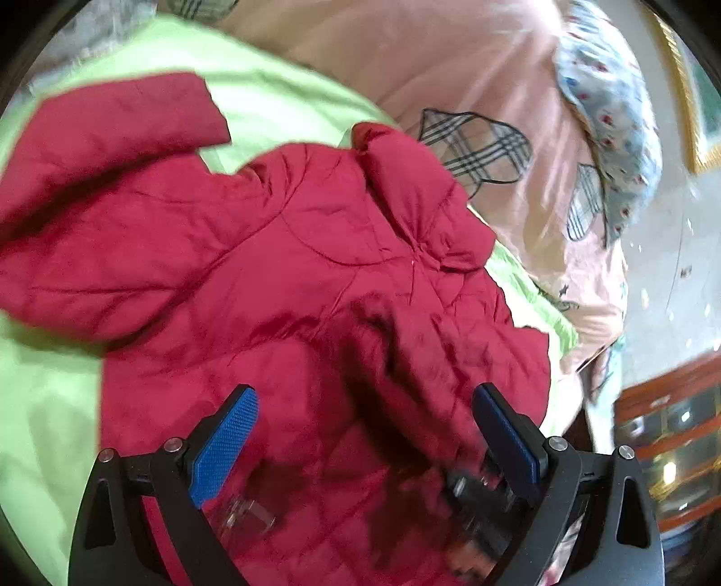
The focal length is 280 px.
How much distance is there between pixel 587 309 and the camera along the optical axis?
1.902ft

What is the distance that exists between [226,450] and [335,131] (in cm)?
35.3

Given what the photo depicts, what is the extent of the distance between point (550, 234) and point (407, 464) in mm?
487

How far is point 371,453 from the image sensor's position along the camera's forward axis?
17.9 centimetres

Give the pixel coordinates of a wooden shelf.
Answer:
[667, 433]

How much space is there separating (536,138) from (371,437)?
0.448 metres

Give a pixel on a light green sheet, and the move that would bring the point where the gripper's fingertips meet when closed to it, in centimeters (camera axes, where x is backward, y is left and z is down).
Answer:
(271, 104), offset (-13.3, 11.2, -27.9)

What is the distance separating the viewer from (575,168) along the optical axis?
1.147 feet

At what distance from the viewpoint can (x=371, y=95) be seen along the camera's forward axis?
10.59 inches

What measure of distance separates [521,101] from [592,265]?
466mm

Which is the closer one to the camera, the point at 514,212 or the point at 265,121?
the point at 265,121

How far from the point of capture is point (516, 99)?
25.8 cm

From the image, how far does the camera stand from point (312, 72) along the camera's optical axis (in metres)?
0.240

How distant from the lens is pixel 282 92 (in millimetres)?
261

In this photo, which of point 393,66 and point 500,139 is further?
point 500,139

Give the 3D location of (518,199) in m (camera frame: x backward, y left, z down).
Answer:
(-0.389, -0.258, -0.174)

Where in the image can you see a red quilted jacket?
[280,271]

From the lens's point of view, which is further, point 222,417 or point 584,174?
point 584,174

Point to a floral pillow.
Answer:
(604, 113)

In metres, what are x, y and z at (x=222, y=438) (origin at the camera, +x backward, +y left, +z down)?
(-0.079, 0.048, 0.045)

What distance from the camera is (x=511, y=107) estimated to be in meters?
0.267
